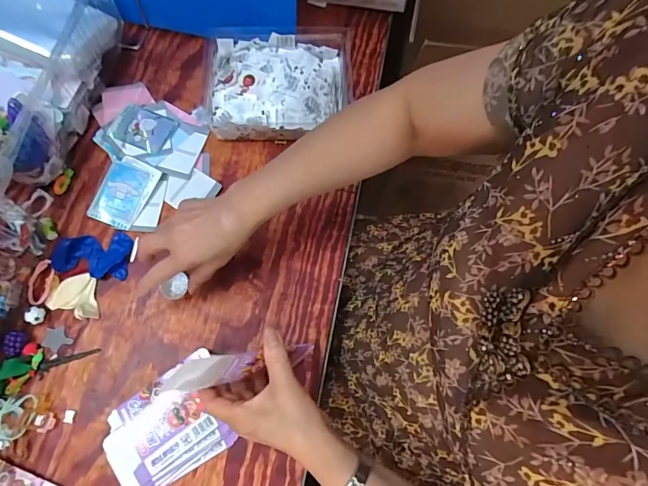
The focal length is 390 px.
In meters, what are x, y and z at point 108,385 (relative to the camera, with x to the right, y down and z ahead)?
(-0.263, 0.174, 0.453)

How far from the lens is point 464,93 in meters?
0.36

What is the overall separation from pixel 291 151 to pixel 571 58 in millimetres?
244

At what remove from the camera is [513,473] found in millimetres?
236

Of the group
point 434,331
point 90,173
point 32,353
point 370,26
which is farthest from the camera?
point 370,26

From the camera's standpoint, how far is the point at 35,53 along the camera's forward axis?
1.623ft

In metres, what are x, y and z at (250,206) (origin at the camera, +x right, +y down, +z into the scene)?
(-0.080, -0.039, 0.410)

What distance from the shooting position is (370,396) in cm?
47.1

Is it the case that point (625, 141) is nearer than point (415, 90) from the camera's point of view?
Yes

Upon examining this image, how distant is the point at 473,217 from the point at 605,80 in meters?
0.10

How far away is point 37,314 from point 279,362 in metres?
0.33

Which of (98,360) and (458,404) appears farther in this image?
(98,360)

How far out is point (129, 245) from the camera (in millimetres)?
508

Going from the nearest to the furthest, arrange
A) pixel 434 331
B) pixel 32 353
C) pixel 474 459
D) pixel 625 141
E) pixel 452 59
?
pixel 625 141, pixel 474 459, pixel 434 331, pixel 452 59, pixel 32 353

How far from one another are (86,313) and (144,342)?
8.2cm

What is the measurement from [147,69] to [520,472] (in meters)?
0.68

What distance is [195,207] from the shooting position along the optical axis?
0.41 meters

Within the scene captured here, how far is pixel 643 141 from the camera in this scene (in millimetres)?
209

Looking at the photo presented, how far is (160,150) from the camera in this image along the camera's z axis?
1.803 ft

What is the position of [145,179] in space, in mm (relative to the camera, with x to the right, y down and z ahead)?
(-253, -89, 531)

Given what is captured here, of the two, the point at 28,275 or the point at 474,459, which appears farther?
the point at 28,275

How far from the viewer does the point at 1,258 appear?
420 millimetres

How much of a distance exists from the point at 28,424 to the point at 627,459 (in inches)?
21.29
